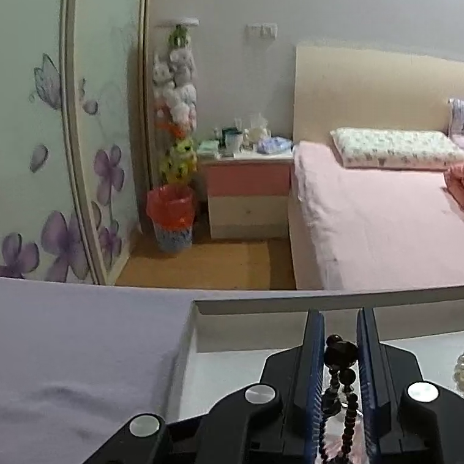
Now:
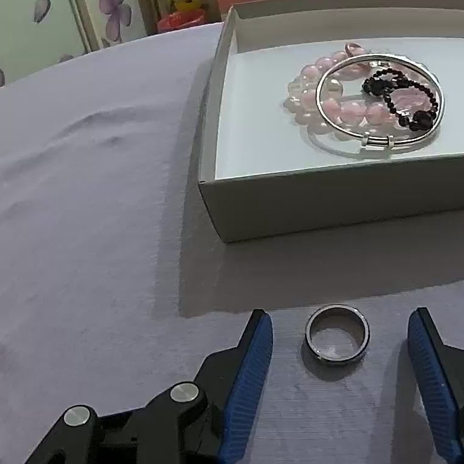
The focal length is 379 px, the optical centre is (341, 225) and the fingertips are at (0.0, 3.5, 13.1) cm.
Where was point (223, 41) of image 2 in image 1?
[185, 338]
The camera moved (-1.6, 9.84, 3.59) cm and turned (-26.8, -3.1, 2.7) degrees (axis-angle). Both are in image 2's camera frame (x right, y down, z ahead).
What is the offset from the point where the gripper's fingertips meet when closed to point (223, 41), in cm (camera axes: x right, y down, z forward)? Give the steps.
Match in image 1: (185, 338)
Lens distortion: too large to triangulate
Depth: about 21.0 cm
Right of the camera: about -7.4 cm
Down from the camera: about -11.6 cm
Offset = (right, down, depth) - fingertips = (-7.4, -11.6, 21.0) - (0.0, 3.5, 13.1) = (-7.4, -15.1, 7.9) cm
Between the fingers? no
